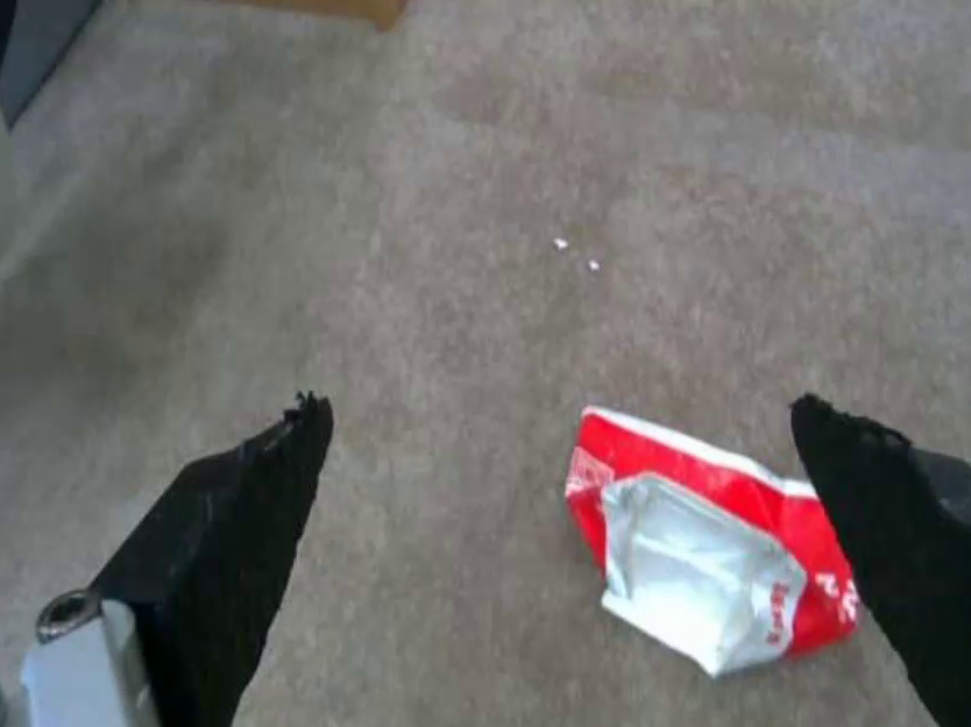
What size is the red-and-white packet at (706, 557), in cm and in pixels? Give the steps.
Physical span ≈ 14.4 cm
Edge pixels: (570, 507), (856, 613)
Span in pixels = √((856 - 570)² + (613 - 507)²) = 305 px
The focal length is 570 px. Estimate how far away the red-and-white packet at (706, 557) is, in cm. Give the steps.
Depth = focal length · physical span / span in pixels = 570 · 14.4 / 305 = 26.9 cm
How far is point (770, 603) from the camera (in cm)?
26.8
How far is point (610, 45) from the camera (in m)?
0.506
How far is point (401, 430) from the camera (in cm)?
38.5
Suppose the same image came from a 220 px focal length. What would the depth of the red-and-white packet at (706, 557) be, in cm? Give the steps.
Depth = focal length · physical span / span in pixels = 220 · 14.4 / 305 = 10.4 cm
